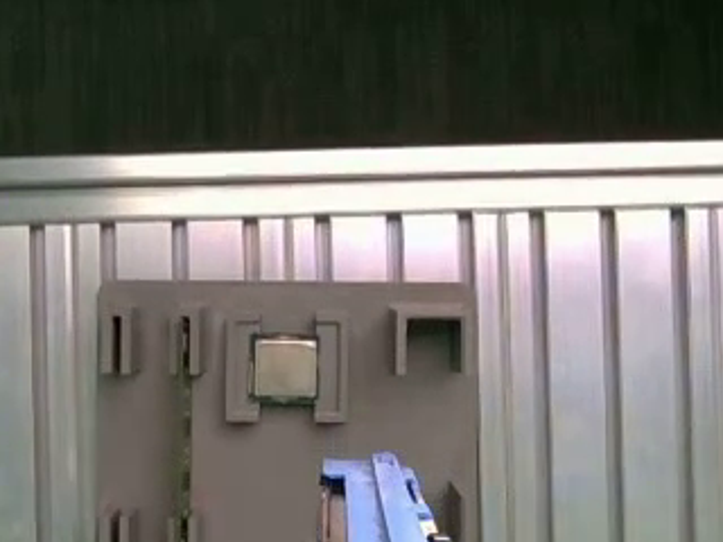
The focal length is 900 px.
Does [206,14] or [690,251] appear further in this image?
[206,14]

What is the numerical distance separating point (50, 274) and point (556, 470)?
30.2 centimetres

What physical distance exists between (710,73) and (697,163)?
0.95 meters

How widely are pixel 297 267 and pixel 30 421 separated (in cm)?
17.1

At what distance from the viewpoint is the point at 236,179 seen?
1.628 feet

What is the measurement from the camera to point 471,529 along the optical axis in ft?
1.60

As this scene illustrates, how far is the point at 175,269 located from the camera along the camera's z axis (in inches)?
19.42

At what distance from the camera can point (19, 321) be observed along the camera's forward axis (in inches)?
19.29

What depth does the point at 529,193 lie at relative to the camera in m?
0.51

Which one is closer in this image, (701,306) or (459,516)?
(459,516)

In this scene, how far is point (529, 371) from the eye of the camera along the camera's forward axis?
501 mm

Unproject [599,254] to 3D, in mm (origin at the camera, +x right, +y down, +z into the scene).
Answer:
(133, -9, 505)

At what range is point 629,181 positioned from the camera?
507 millimetres

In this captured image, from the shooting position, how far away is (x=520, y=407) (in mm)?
500

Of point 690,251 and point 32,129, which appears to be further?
point 32,129

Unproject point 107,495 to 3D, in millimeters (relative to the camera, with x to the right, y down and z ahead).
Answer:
(-138, 122, 480)

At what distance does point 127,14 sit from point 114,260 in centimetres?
94.0
